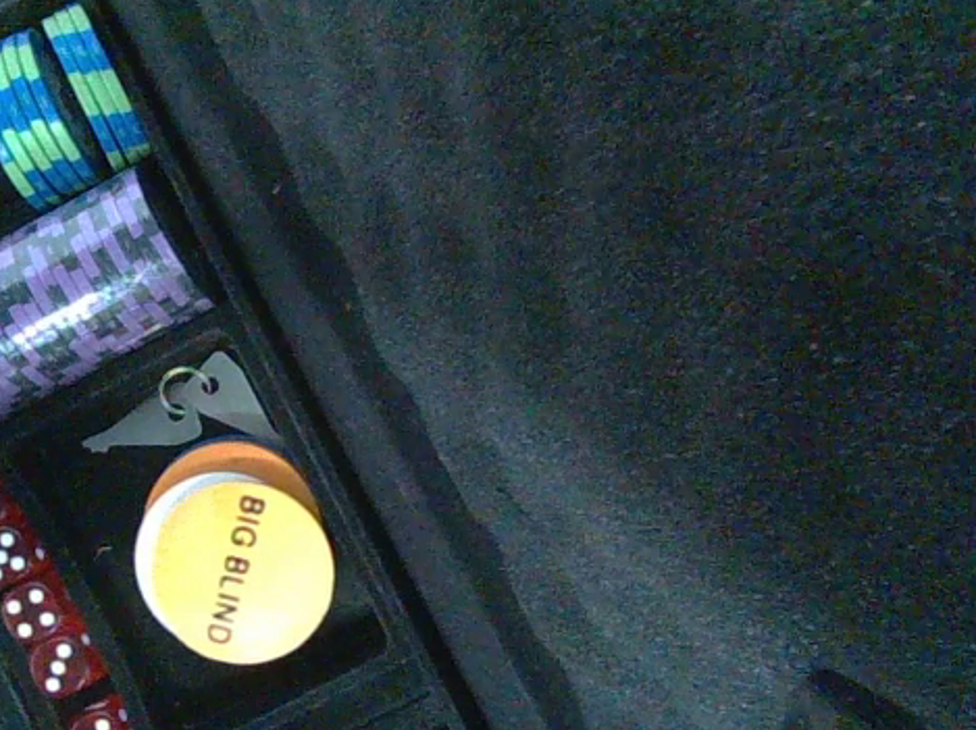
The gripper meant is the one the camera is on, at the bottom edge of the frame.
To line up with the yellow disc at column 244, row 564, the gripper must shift left.
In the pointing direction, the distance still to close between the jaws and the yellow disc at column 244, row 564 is 10.1 centimetres.
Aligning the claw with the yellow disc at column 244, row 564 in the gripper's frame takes 3.7 centimetres to the left and 5.1 centimetres down.
